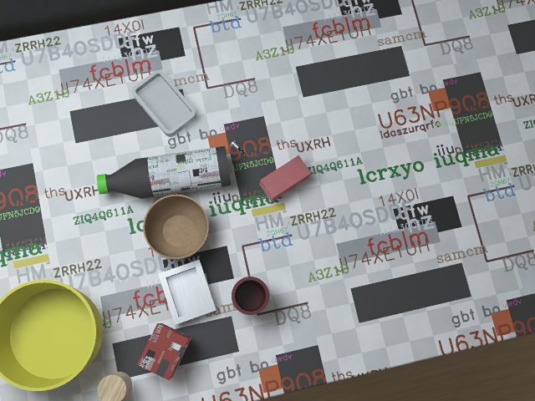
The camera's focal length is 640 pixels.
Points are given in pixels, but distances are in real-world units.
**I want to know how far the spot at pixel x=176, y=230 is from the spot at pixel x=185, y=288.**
~92 mm

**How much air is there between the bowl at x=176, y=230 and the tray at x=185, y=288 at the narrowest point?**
~11 mm

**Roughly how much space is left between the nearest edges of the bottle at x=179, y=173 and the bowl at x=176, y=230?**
~7 mm

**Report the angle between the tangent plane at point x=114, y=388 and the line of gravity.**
~90°

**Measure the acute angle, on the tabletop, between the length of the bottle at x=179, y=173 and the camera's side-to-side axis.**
~9°

